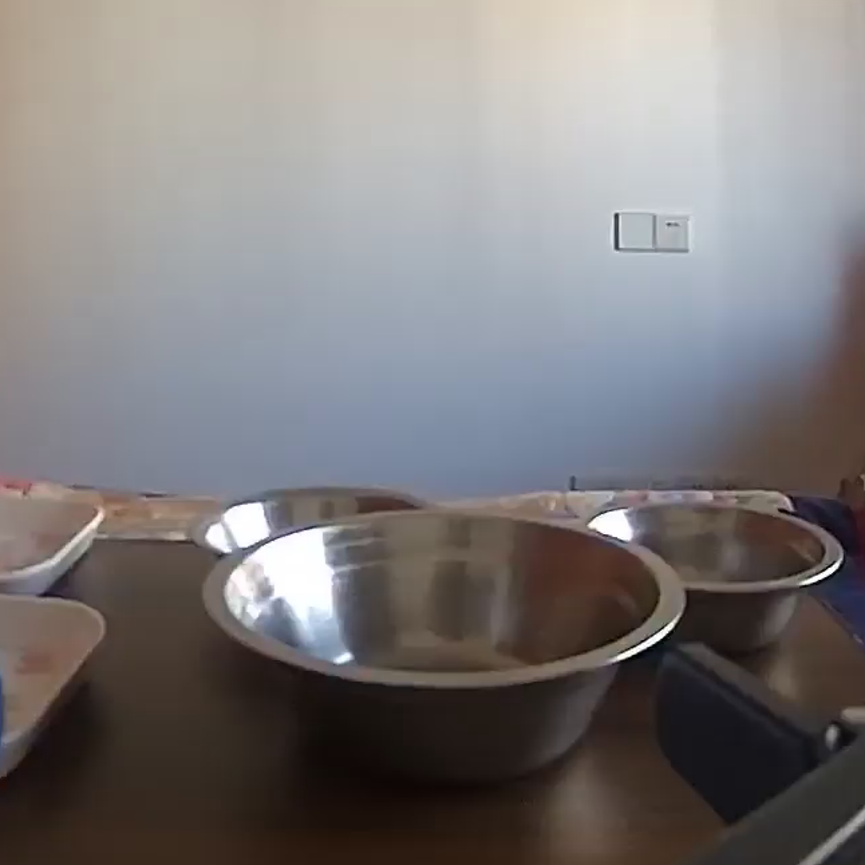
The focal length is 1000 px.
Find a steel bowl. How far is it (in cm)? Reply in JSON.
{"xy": [726, 600], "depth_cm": 37.8}
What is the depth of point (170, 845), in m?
0.286
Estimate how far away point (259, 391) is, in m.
2.246
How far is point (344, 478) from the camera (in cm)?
225.9
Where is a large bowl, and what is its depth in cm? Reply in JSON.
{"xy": [488, 595], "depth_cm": 39.3}
